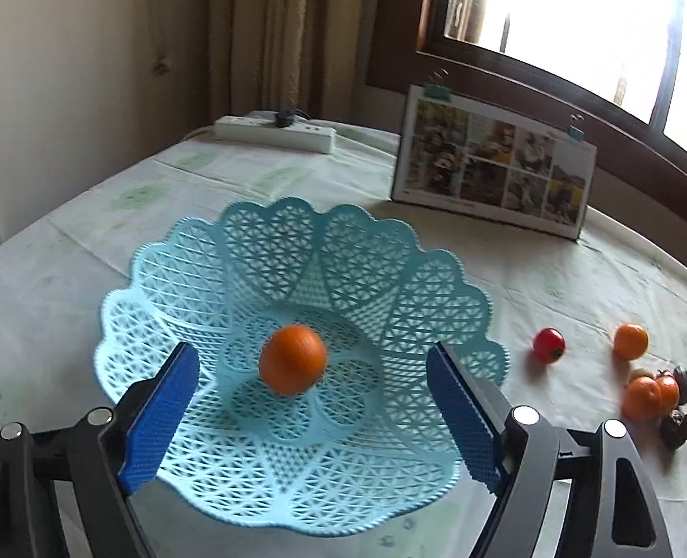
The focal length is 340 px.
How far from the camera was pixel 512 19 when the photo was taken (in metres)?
0.687

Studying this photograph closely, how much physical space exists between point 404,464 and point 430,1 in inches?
37.50

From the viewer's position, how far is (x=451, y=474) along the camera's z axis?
119 millimetres

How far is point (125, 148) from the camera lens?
0.608 meters

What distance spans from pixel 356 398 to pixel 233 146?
402mm

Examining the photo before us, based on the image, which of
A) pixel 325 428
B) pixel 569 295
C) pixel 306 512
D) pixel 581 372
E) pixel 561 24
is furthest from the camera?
pixel 561 24

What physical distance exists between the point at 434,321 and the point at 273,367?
0.357ft

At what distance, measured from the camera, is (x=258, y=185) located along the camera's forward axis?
37.1 centimetres

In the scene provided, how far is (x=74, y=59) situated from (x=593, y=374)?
2.893 feet

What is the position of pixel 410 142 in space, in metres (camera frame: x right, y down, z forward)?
(0.080, -0.154, 0.367)

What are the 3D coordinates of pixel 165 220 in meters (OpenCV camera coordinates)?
(-0.173, -0.056, 0.298)

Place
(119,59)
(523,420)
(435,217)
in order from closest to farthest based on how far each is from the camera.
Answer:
(523,420)
(435,217)
(119,59)

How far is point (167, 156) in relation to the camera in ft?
1.335

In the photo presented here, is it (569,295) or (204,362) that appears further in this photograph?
(569,295)

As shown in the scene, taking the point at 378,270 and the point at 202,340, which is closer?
the point at 202,340

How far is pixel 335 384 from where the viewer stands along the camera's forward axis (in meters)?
0.198

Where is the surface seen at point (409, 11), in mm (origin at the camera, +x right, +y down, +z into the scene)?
(176, -626, 621)

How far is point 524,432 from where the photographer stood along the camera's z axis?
6.8cm

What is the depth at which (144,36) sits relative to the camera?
19.85 inches

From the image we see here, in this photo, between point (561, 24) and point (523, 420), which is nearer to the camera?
point (523, 420)

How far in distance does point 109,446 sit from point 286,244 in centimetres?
20.2

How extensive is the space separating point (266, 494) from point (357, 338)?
0.410ft

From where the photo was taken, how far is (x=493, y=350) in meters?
0.172
